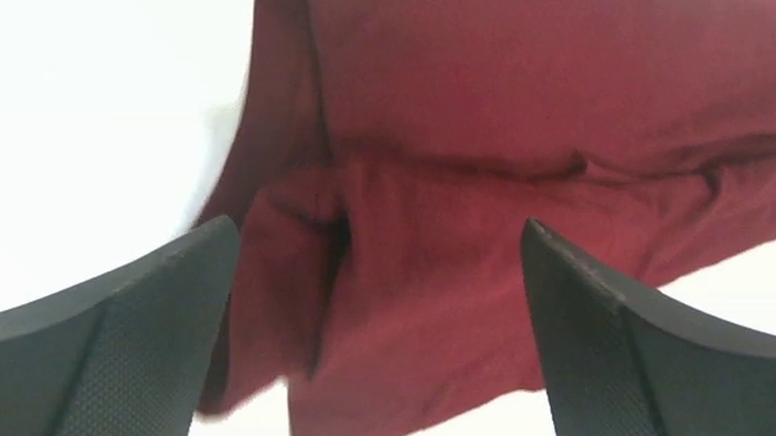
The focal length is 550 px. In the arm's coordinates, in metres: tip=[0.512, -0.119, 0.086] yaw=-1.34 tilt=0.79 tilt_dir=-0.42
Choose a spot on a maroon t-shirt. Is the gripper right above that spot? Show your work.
Maroon t-shirt: at (508, 105)
Going straight down, the gripper lands at: (295, 172)
Error right in the image ≈ 0.096 m
Error up in the image ≈ 0.018 m
Image right, in the arm's axes = (cos(yaw), sin(yaw)) = (cos(-1.34), sin(-1.34)) = (0.229, -0.973)
Image up, in the arm's axes = (-sin(yaw), cos(yaw)) = (0.973, 0.229)
Move = error right × image right + error up × image up = 0.096 × (0.229, -0.973) + 0.018 × (0.973, 0.229) = (0.039, -0.089) m
Goal = tip + move = (0.512, -0.119) + (0.039, -0.089) = (0.551, -0.208) m
Length of the move = √(0.039² + (-0.089)²) = 0.097 m
Lined up (within 0.02 m)? 0.097 ≥ 0.02, so no
